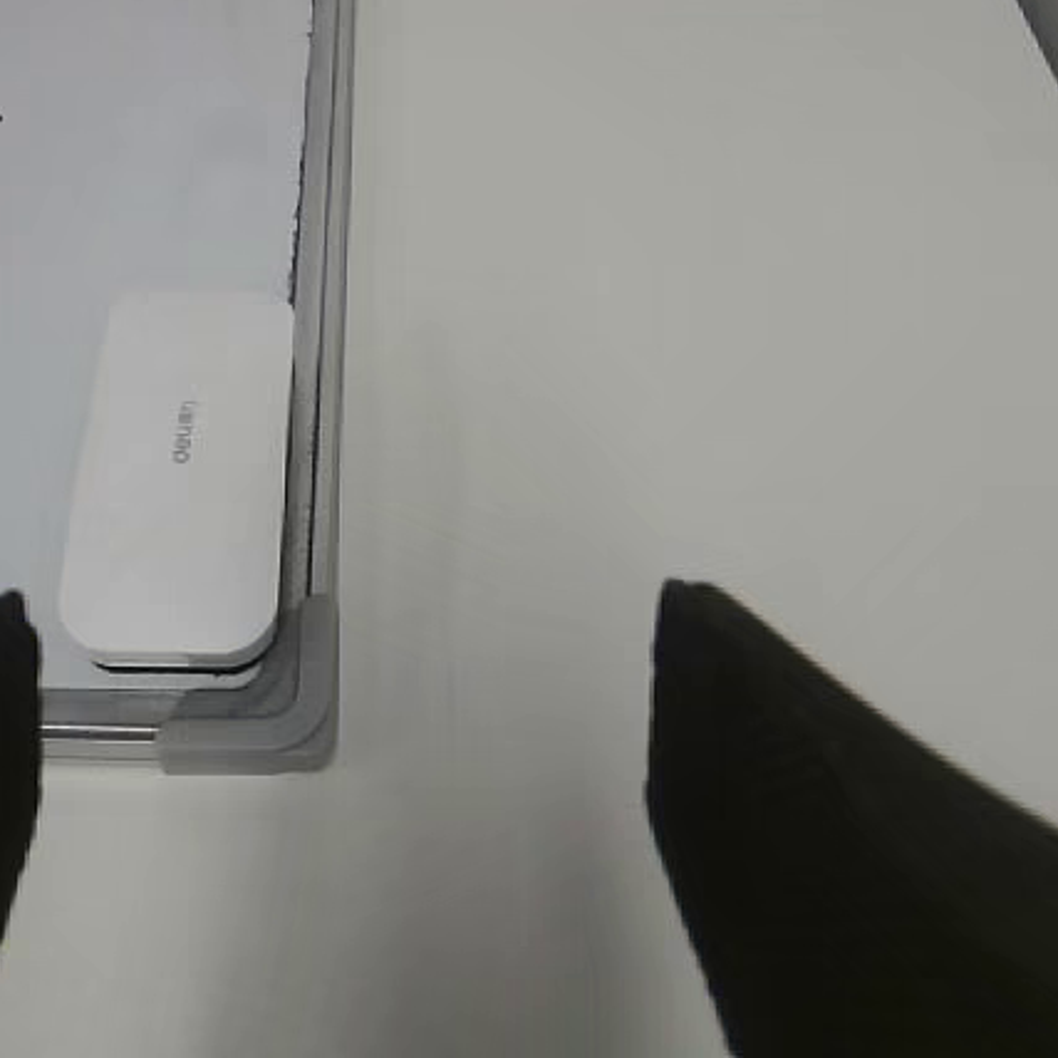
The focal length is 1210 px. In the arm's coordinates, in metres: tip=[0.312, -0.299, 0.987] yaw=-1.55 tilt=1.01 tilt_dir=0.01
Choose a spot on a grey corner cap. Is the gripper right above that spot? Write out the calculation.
Grey corner cap: pixel (258, 714)
Going straight down, the gripper lands at: (310, 998)
Error right in the image ≈ -0.015 m
Error up in the image ≈ 0.069 m
Image right, in the arm's axes = (cos(yaw), sin(yaw)) = (cos(-1.55), sin(-1.55)) = (0.021, -1.000)
Image up, in the arm's axes = (-sin(yaw), cos(yaw)) = (1.000, 0.021)
Move = error right × image right + error up × image up = -0.015 × (0.021, -1.000) + 0.069 × (1.000, 0.021) = (0.069, 0.016) m
Goal = tip + move = (0.312, -0.299) + (0.069, 0.016) = (0.381, -0.283) m
Length of the move = √(0.069² + 0.016²) = 0.071 m
Lined up (within 0.02 m)? 0.071 ≥ 0.02, so no
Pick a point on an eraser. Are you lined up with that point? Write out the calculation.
Eraser: pixel (182, 476)
Going straight down, the gripper lands at: (310, 998)
Error right in the image ≈ -0.038 m
Error up in the image ≈ 0.136 m
Image right, in the arm's axes = (cos(yaw), sin(yaw)) = (cos(-1.55), sin(-1.55)) = (0.021, -1.000)
Image up, in the arm's axes = (-sin(yaw), cos(yaw)) = (1.000, 0.021)
Move = error right × image right + error up × image up = -0.038 × (0.021, -1.000) + 0.136 × (1.000, 0.021) = (0.135, 0.041) m
Goal = tip + move = (0.312, -0.299) + (0.135, 0.041) = (0.447, -0.258) m
Length of the move = √(0.135² + 0.041²) = 0.141 m
Lined up (within 0.02 m)? 0.141 ≥ 0.02, so no
